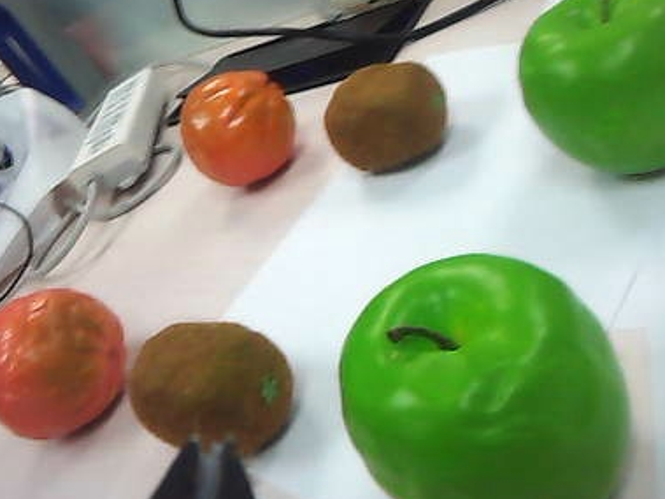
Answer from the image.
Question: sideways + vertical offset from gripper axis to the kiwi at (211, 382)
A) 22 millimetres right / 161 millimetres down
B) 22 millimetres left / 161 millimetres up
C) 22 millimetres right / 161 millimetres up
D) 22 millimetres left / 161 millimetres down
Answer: D

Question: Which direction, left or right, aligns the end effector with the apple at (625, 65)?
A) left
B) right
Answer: B

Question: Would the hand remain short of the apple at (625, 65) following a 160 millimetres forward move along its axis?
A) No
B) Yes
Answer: B

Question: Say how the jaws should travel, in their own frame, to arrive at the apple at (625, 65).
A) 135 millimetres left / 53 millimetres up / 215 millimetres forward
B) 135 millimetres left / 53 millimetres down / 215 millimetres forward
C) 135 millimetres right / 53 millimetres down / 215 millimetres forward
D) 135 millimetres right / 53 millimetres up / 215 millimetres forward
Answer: C

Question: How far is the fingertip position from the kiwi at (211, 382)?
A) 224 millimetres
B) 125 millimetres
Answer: A

